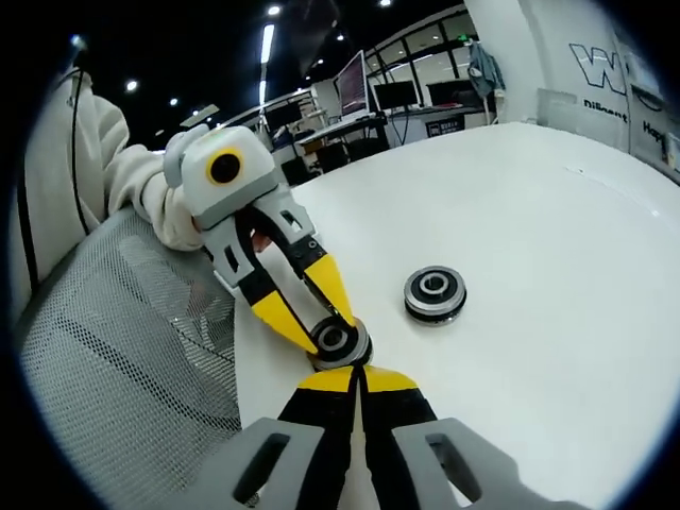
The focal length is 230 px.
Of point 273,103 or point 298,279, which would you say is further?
point 273,103

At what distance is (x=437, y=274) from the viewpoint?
144mm

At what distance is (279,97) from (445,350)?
595.6 centimetres

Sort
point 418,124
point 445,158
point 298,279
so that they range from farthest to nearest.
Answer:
point 418,124 → point 445,158 → point 298,279

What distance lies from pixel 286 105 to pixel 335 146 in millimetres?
1138

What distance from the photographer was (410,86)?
2.164 m

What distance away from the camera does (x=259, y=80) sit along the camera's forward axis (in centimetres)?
344.4

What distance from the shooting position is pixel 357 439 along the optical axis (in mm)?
94

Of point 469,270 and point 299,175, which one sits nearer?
point 469,270

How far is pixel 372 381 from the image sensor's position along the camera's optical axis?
0.087m

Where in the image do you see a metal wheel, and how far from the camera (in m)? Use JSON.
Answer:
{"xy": [338, 341], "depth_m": 0.130}

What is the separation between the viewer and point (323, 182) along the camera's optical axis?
502 millimetres

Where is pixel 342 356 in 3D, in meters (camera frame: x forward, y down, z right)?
(0.122, 0.055, -0.004)

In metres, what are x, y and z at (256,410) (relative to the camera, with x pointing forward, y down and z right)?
(0.123, 0.105, -0.065)

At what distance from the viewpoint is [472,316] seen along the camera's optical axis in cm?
13.3

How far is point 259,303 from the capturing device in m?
0.129

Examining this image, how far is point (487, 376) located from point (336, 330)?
0.096 meters

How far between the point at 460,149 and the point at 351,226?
37.8cm
